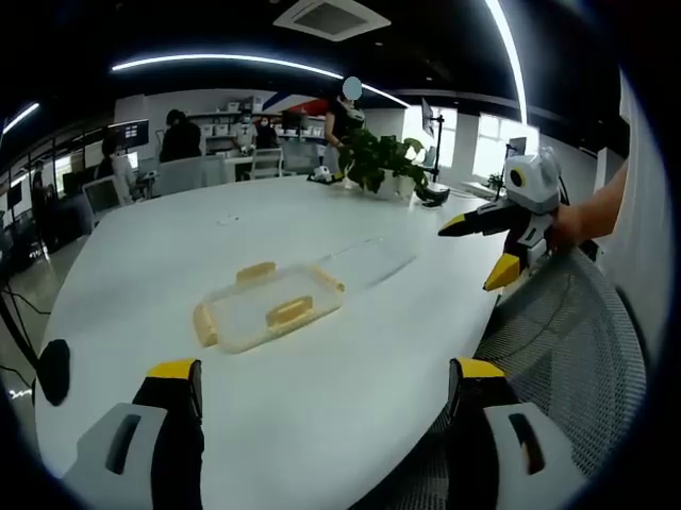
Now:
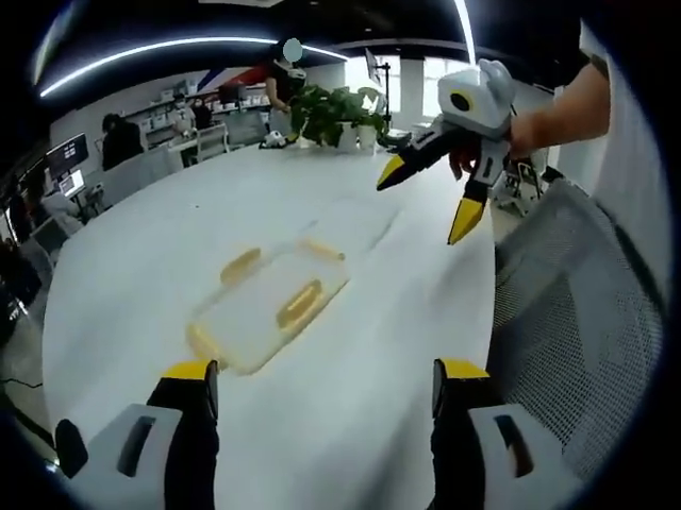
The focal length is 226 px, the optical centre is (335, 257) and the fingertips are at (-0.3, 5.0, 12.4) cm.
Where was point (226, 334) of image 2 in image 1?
[223, 321]
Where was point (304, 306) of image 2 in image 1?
[294, 314]
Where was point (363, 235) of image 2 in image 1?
[370, 273]
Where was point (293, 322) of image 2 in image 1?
[280, 324]
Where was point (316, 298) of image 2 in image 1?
[306, 310]
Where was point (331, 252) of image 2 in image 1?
[333, 281]
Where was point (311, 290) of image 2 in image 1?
[301, 303]
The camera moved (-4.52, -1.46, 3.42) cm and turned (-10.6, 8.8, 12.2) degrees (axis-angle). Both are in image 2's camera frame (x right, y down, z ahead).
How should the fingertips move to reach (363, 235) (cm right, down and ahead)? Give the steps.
Match in image 1: (370, 273)
Lens distortion: small
With the camera's turn undone = (370, 273) rotated by (10.6, -8.8, -12.2) degrees = (333, 227)
Parallax in x = 333 - 363 = -30 px
Pixels from centre = 333 - 335 = -2 px
Depth = (focal length * move right - pixels from centre * move ahead) / parallax = (226 * (-4.52) - (-2) * 3.42) / (-30) = (-1021.52 - (-6.84)) / (-30) = -1014.68 / (-30) = 33.8 cm
Right of the camera = (x - centre x) * depth / focal length = (363 - 335) * 33.8 / 226 = 4.2 cm
Down from the camera = (y - centre y) * depth / focal length = (235 - 257) * 33.8 / 226 = -3.3 cm
Offset = (right, down, depth) - fingertips = (4.2, -3.3, 33.8) - (-0.3, 5.0, 12.4) = (4.5, -8.3, 21.4) cm
If I closed now, would that point be between the fingertips? no
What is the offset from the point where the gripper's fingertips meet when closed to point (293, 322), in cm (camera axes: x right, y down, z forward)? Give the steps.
Match in image 1: (280, 324)
Lens distortion: small
With the camera's turn undone = (280, 324) rotated by (10.6, -8.8, -12.2) degrees = (256, 296)
Parallax in x = 256 - 293 = -37 px
Pixels from centre = 256 - 335 = -79 px
Depth = (focal length * move right - pixels from centre * move ahead) / parallax = (226 * (-4.52) - (-79) * 3.42) / (-37) = (-1021.52 - (-270.18)) / (-37) = -751.34 / (-37) = 20.3 cm
Right of the camera ~ -4.0 cm
Down from the camera ~ 6.1 cm
Offset = (right, down, depth) - fingertips = (-4.0, 6.1, 20.3) - (-0.3, 5.0, 12.4) = (-3.7, 1.1, 7.9) cm
If I closed now, would that point be between the fingertips? no
